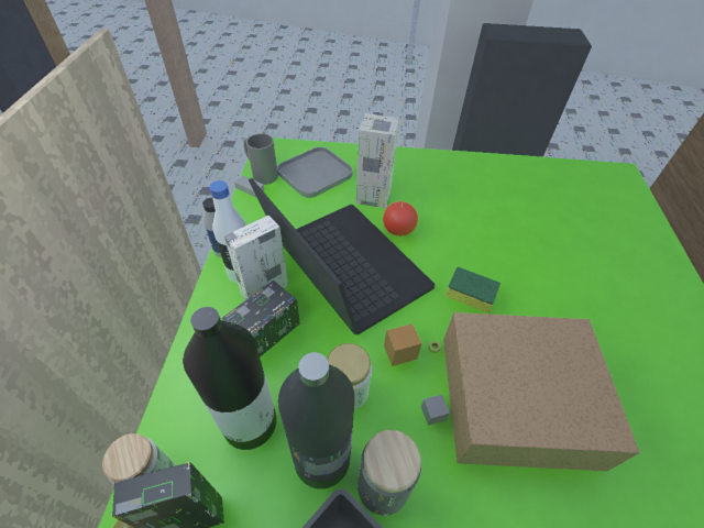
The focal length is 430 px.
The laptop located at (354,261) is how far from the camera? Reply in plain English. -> The laptop located at (354,261) appears at a camera distance of 91.2 centimetres.
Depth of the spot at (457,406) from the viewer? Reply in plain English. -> The distance between the lens and the spot at (457,406) is 68.1 centimetres.
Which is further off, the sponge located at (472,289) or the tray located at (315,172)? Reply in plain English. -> Of the sponge located at (472,289) and the tray located at (315,172), the one sitting further away is the tray.
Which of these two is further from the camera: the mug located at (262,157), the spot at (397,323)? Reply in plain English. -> Of the mug located at (262,157) and the spot at (397,323), the one with the larger depth is the mug located at (262,157).
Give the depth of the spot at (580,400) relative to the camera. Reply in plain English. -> The spot at (580,400) has a depth from the camera of 63.8 centimetres.
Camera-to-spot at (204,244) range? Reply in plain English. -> The estimated depth of the spot at (204,244) from the camera is 211.1 centimetres.
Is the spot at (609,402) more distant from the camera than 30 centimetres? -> yep
